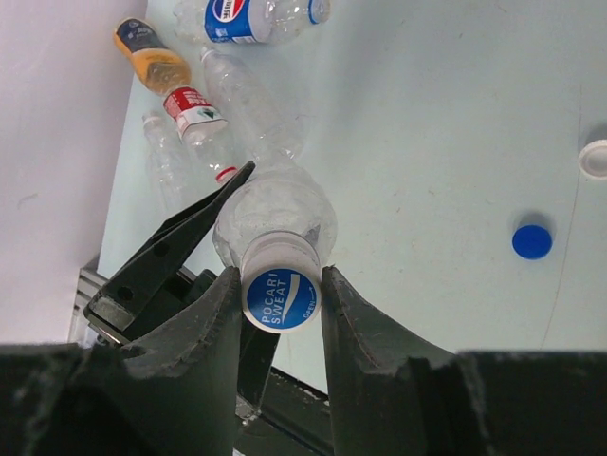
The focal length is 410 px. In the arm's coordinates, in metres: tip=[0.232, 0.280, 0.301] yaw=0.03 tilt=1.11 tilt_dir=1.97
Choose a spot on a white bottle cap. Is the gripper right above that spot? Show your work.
White bottle cap: at (282, 271)
Where the gripper would land: (282, 277)
Offset right in the image ≈ 0.007 m
Offset up in the image ≈ 0.003 m
Image right, in the arm's axes = (cos(yaw), sin(yaw)) = (cos(0.03), sin(0.03)) = (1.000, 0.030)
Image up, in the arm's axes = (-sin(yaw), cos(yaw)) = (-0.030, 1.000)
Move = offset right × image right + offset up × image up = 0.007 × (1.000, 0.030) + 0.003 × (-0.030, 1.000) = (0.007, 0.003) m
Target = tip + move = (0.232, 0.280) + (0.007, 0.003) = (0.239, 0.283) m
Length of the move = √(0.007² + 0.003²) = 0.008 m
Lined up (within 0.02 m)? 0.008 < 0.02, so yes
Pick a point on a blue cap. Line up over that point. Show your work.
Blue cap: at (530, 237)
Where the gripper would land: (282, 277)
Offset right in the image ≈ 0.052 m
Offset up in the image ≈ 0.027 m
Image right, in the arm's axes = (cos(yaw), sin(yaw)) = (cos(0.03), sin(0.03)) = (1.000, 0.030)
Image up, in the arm's axes = (-sin(yaw), cos(yaw)) = (-0.030, 1.000)
Move = offset right × image right + offset up × image up = 0.052 × (1.000, 0.030) + 0.027 × (-0.030, 1.000) = (0.051, 0.029) m
Target = tip + move = (0.232, 0.280) + (0.051, 0.029) = (0.283, 0.309) m
Length of the move = √(0.051² + 0.029²) = 0.059 m
Lined up before the move (within 0.02 m)? 0.059 ≥ 0.02, so no
